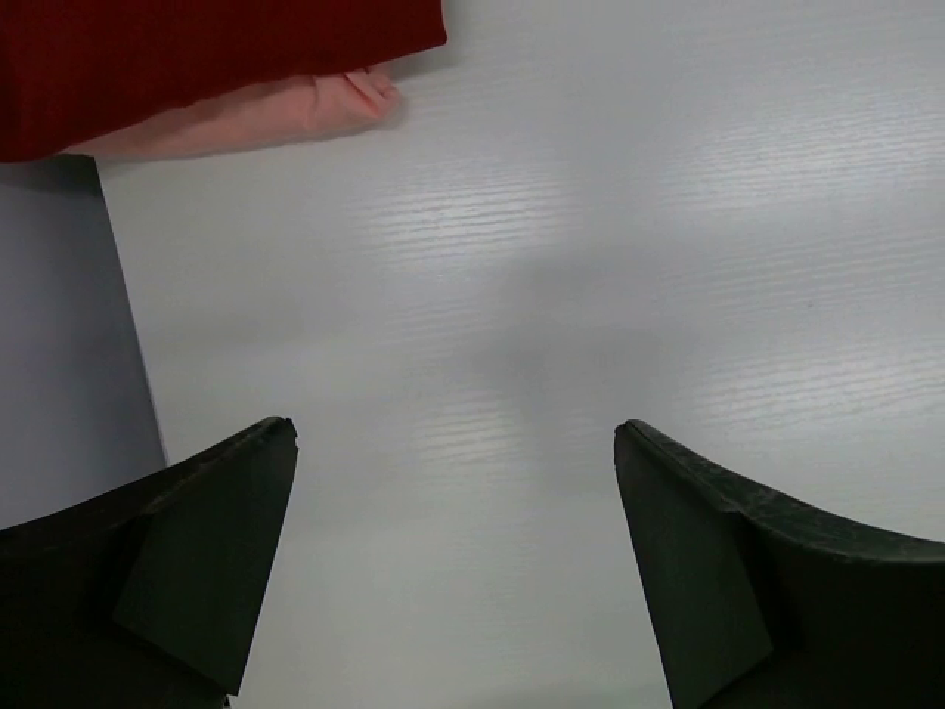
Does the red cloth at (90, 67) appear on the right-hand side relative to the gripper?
no

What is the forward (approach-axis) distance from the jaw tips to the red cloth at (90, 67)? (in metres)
0.158

